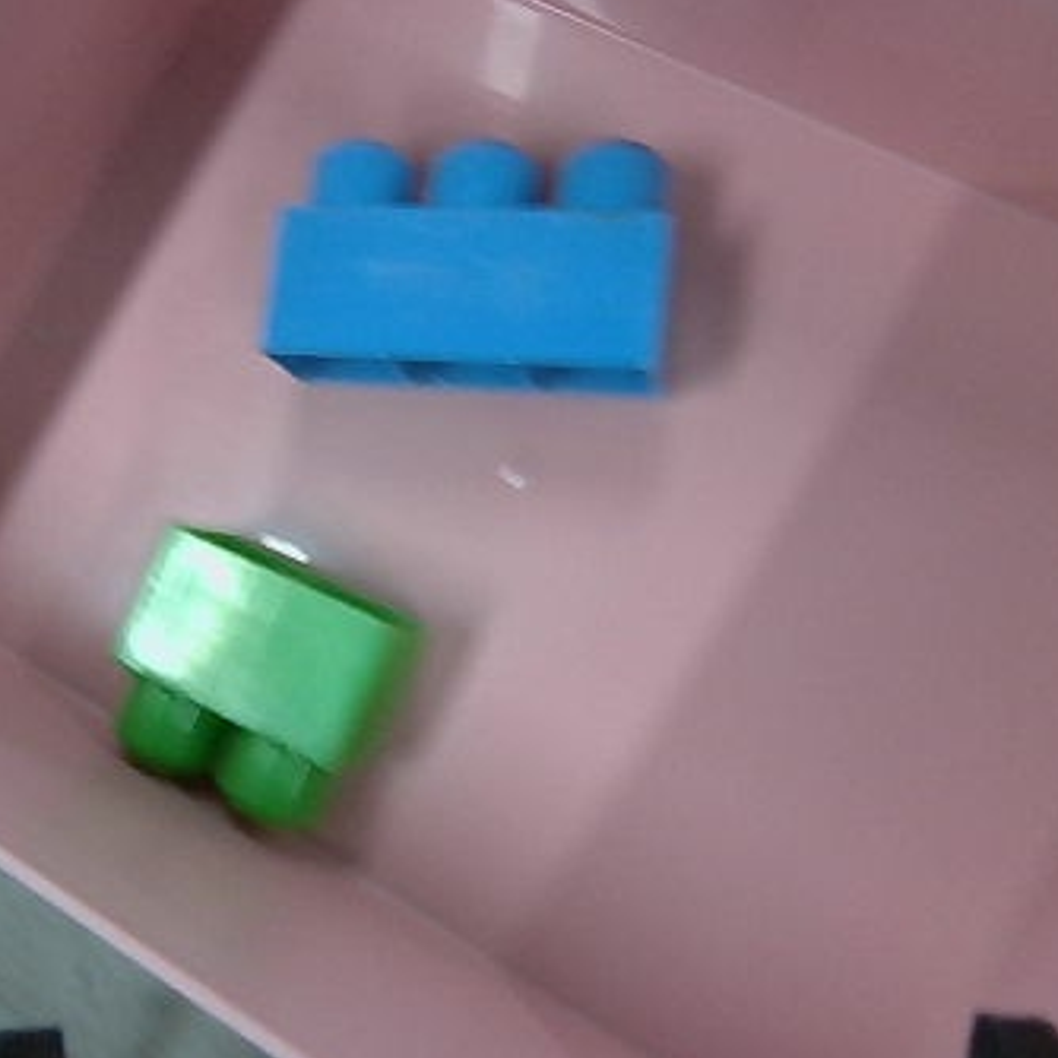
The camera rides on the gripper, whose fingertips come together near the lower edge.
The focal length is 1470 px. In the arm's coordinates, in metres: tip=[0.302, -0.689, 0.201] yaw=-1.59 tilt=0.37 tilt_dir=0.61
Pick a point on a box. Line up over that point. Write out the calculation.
Box: at (888, 682)
Where the gripper would land: (645, 916)
Offset right in the picture ≈ 0.059 m
Offset up in the picture ≈ 0.053 m
Picture right, in the arm's axes = (cos(yaw), sin(yaw)) = (cos(-1.59), sin(-1.59)) = (-0.019, -1.000)
Picture up, in the arm's axes = (-sin(yaw), cos(yaw)) = (1.000, -0.019)
Move = offset right · picture right + offset up · picture up = 0.059 · (-0.019, -1.000) + 0.053 · (1.000, -0.019) = (0.052, -0.060) m
New position = tip + move = (0.302, -0.689) + (0.052, -0.060) = (0.354, -0.749) m
Length of the move = √(0.052² + (-0.060)²) = 0.079 m
Lined up before the move (within 0.02 m)? 0.079 ≥ 0.02, so no
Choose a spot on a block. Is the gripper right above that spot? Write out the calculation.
Block: at (467, 286)
Where the gripper would land: (645, 916)
Offset right in the picture ≈ -0.031 m
Offset up in the picture ≈ 0.146 m
Picture right, in the arm's axes = (cos(yaw), sin(yaw)) = (cos(-1.59), sin(-1.59)) = (-0.019, -1.000)
Picture up, in the arm's axes = (-sin(yaw), cos(yaw)) = (1.000, -0.019)
Move = offset right · picture right + offset up · picture up = -0.031 · (-0.019, -1.000) + 0.146 · (1.000, -0.019) = (0.147, 0.028) m
New position = tip + move = (0.302, -0.689) + (0.147, 0.028) = (0.449, -0.661) m
Length of the move = √(0.147² + 0.028²) = 0.150 m
Lined up (within 0.02 m)? 0.150 ≥ 0.02, so no
